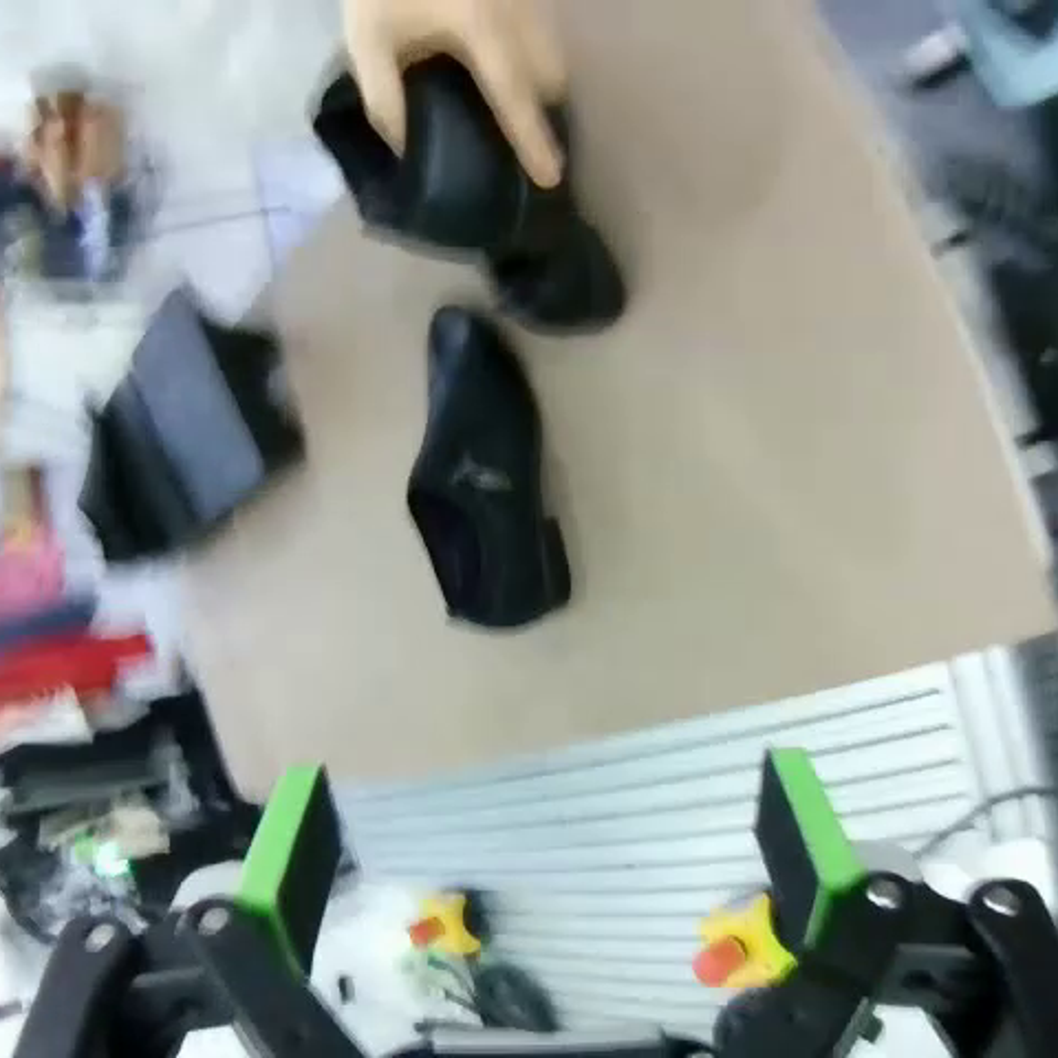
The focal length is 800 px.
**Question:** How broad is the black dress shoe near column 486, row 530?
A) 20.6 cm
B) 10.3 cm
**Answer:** B

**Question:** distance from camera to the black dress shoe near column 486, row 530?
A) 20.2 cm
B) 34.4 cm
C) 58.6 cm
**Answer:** C

